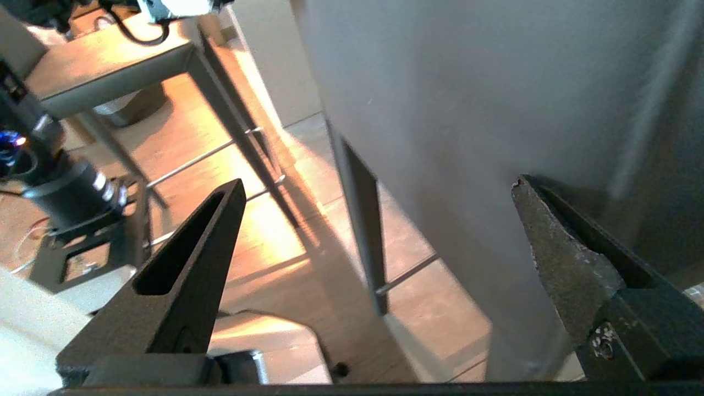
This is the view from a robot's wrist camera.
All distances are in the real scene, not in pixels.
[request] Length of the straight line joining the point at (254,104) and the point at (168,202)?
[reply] approx. 0.61 m
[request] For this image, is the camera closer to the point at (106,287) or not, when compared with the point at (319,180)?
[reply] yes
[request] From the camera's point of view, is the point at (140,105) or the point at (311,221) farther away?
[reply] the point at (140,105)
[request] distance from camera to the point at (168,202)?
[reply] approx. 1.25 m
